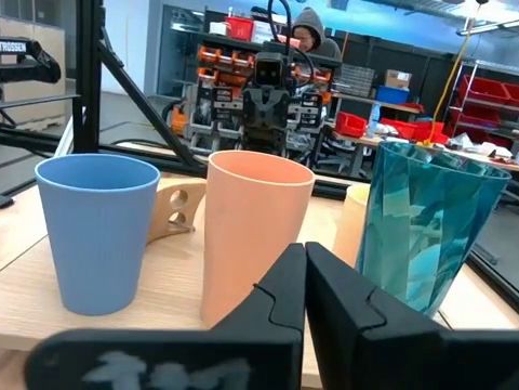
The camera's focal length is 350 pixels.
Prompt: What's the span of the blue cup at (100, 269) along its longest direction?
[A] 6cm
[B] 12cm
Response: B

